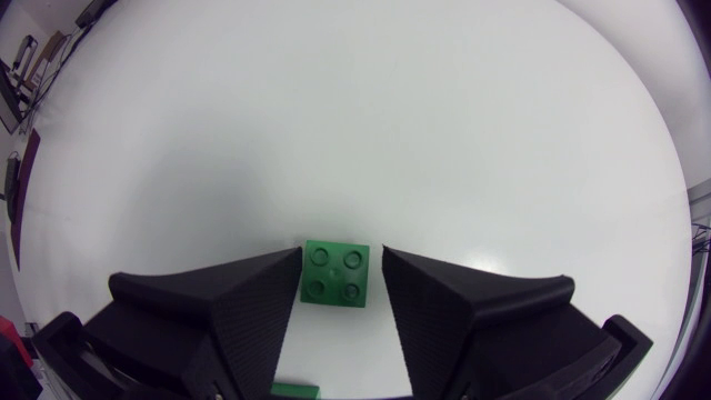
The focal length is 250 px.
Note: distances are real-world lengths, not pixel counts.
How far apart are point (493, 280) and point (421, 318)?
2.9 centimetres

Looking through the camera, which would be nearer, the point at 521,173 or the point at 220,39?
the point at 521,173

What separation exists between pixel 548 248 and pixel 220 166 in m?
0.235

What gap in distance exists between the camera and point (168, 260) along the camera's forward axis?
0.144 m

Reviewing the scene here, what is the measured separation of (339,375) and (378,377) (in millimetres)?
23

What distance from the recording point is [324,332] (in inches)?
5.06

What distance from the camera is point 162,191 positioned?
6.21 inches

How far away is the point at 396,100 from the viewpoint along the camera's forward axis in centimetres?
16.3

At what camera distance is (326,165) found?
0.506ft

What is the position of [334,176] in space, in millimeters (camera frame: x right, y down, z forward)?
(-7, -7, 152)

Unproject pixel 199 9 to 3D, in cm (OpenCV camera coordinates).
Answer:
(-18.7, -22.7, 22.2)

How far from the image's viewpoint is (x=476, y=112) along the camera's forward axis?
158 mm

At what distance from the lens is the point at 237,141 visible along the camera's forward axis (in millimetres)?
163

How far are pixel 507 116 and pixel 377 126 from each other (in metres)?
0.101

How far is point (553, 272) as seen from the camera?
125 mm

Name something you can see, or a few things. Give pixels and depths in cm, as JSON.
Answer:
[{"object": "small green brick", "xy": [337, 273], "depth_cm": 14.7}]

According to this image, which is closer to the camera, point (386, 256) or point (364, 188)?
point (386, 256)
